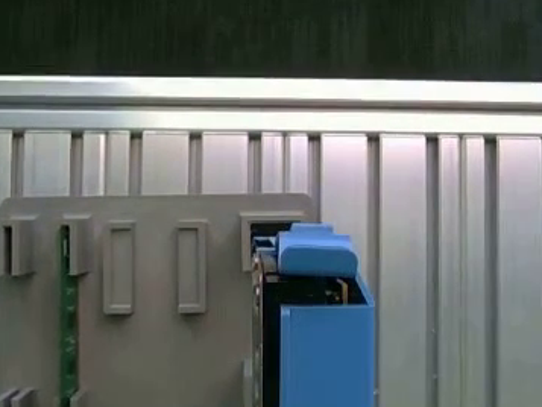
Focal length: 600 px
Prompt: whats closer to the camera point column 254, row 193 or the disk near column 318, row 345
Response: the disk near column 318, row 345

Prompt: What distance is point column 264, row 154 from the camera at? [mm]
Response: 401mm

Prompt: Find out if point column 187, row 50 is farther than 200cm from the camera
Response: no

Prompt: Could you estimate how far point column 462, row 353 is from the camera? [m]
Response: 0.40m

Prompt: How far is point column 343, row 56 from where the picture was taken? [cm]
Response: 121cm

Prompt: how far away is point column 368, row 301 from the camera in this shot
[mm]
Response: 128mm

